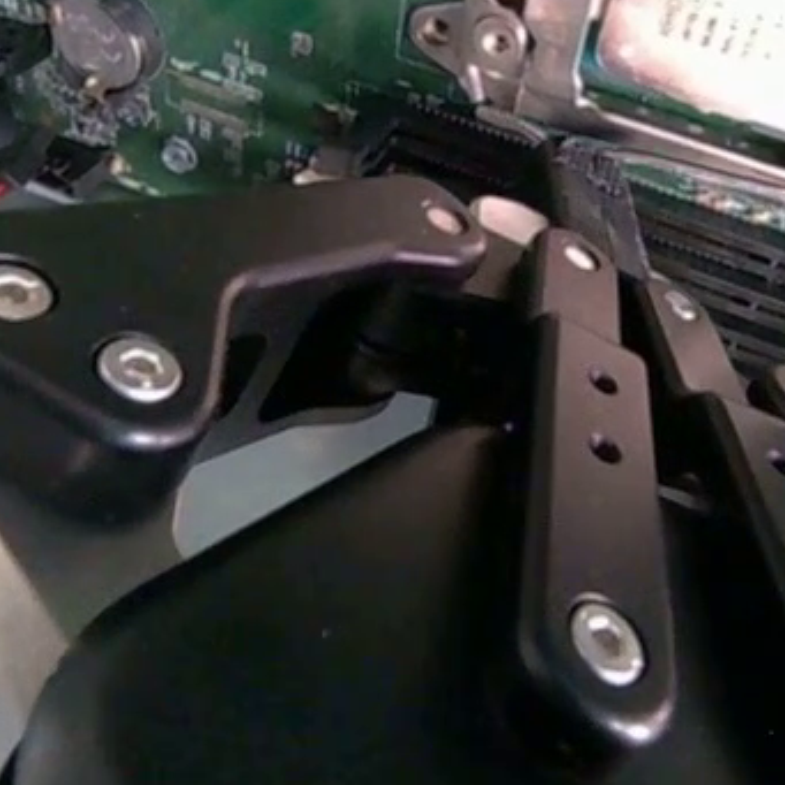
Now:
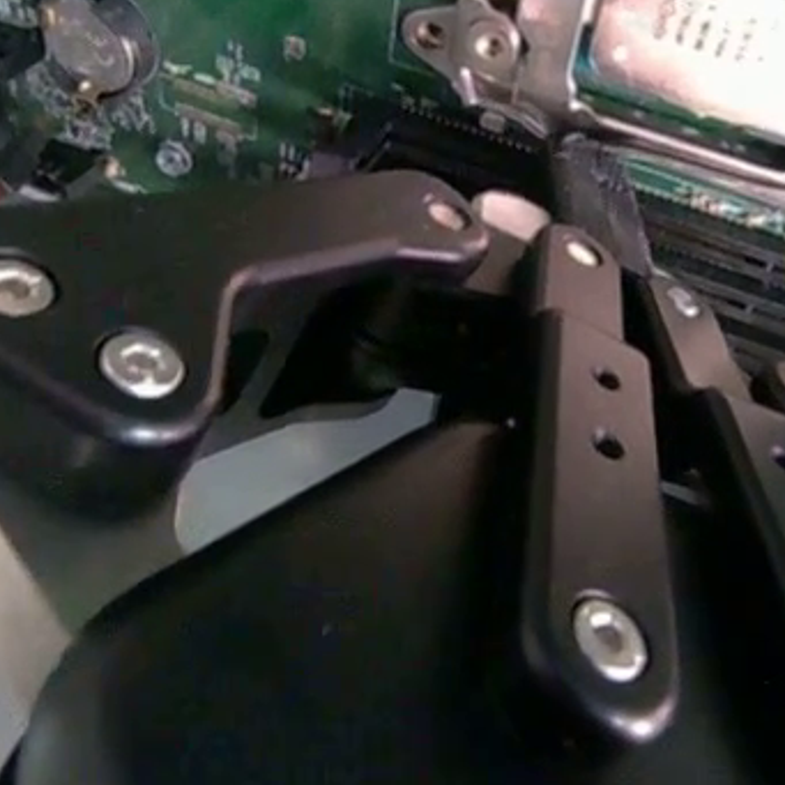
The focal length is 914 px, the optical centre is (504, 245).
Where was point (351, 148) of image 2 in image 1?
[357, 143]
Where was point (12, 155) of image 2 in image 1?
[19, 151]
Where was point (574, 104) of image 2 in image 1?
[580, 101]
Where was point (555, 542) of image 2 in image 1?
on the gripper
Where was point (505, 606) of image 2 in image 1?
on the gripper
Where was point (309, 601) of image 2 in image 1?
on the gripper
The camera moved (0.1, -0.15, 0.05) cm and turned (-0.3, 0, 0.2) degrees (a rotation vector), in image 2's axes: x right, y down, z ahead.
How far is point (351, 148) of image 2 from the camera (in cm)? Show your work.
Match in image 1: (357, 143)
Lens distortion: small
With the camera's turn undone = (357, 143) rotated by (0.3, 0, -0.2) degrees = (357, 139)
Disparity in y = 139 − 148 = -9 px, too small to triangulate
Depth ≈ 16.4 cm
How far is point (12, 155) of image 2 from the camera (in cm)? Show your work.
Match in image 1: (19, 151)
Lens distortion: small
With the camera's turn undone = (19, 151) rotated by (0.3, 0, -0.2) degrees = (18, 148)
Disparity in y = 148 − 155 = -7 px, too small to triangulate
Depth ≈ 18.6 cm
